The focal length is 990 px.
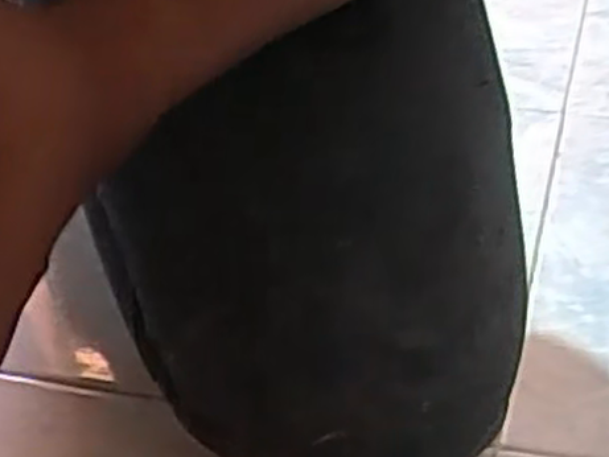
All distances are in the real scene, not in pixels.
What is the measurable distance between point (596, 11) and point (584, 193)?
379mm

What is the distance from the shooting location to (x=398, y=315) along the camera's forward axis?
368 mm

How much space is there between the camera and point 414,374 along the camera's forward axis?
14.47 inches

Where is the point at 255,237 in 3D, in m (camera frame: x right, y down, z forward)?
(-0.018, 0.004, 0.375)

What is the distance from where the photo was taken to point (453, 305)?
384 millimetres

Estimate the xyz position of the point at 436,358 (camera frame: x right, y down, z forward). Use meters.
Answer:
(0.050, 0.050, 0.373)

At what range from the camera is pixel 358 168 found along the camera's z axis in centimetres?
38.4

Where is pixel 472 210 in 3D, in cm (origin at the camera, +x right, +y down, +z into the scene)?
(7.0, -0.7, 41.0)

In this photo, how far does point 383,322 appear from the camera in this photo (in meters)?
0.365

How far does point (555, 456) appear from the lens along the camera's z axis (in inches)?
19.11

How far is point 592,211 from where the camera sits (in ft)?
2.203

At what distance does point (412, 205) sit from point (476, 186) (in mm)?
43

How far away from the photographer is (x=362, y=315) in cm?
36.6

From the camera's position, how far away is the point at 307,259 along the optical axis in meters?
0.371
